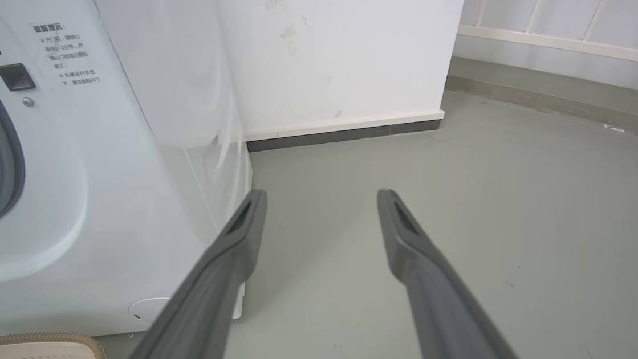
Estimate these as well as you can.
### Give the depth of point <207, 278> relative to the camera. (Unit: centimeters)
7.4 cm

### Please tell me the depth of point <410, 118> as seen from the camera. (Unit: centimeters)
95.3 cm

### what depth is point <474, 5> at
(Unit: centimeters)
122.0 cm

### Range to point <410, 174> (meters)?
0.838 m

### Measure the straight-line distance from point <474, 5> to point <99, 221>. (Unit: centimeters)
153.7 cm

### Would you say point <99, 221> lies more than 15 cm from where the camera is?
yes

